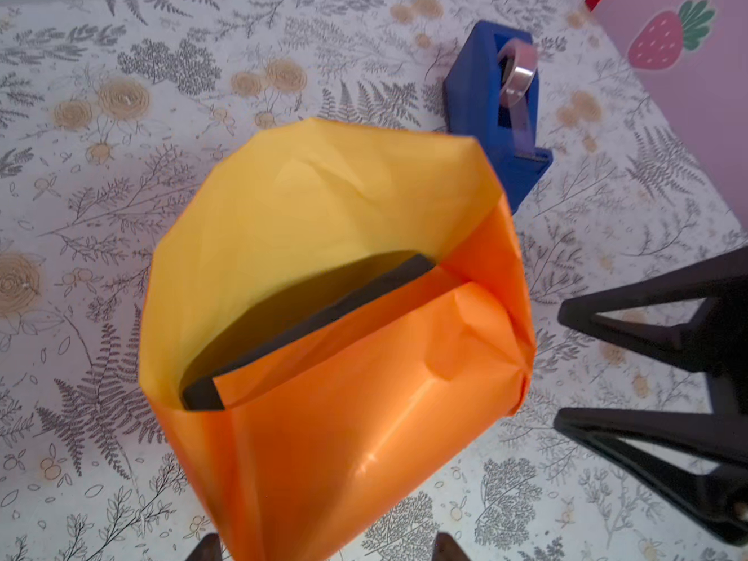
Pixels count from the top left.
Input: On which side should I place a label so it stays clear of the blue tape dispenser, right or left?
A) left
B) right
Output: A
Input: In the camera image, if the gripper moves a little to the left, is it moving away from or toward the blue tape dispenser?
A) away from
B) toward
Output: A
